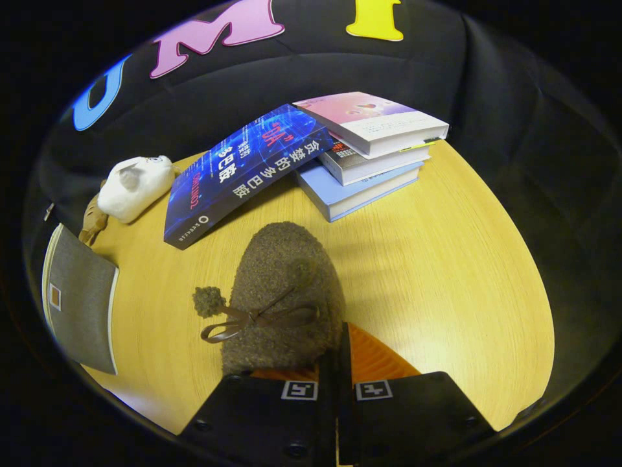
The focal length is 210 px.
- Along the viewing direction, how far away is the table at pixel (x=455, y=272)?
[A] 0.130 metres [B] 0.185 metres
- [B]
- Along the viewing direction, how far away is point (x=442, y=120)?
[A] 0.338 metres [B] 0.213 metres [C] 0.536 metres [D] 0.850 metres
- [C]
- Along the viewing direction, how far away is point (x=421, y=308)?
[A] 0.171 metres [B] 0.248 metres
- [A]
- Along the viewing direction, how far away is point (x=484, y=143)?
[A] 0.191 metres [B] 0.693 metres [C] 0.294 metres [D] 0.451 metres
- [D]
- Along the viewing direction, how far away is point (x=252, y=303)?
[A] 0.235 metres [B] 0.060 metres [C] 0.030 metres [D] 0.119 metres
- [D]
